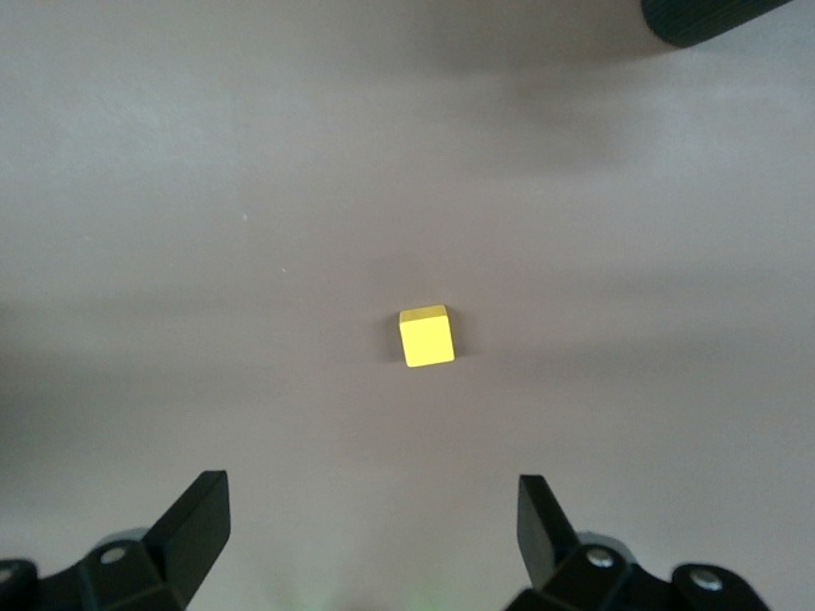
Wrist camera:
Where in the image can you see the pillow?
Not found.
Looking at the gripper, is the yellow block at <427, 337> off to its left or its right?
right
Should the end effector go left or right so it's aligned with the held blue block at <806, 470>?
No held blue block in this image.
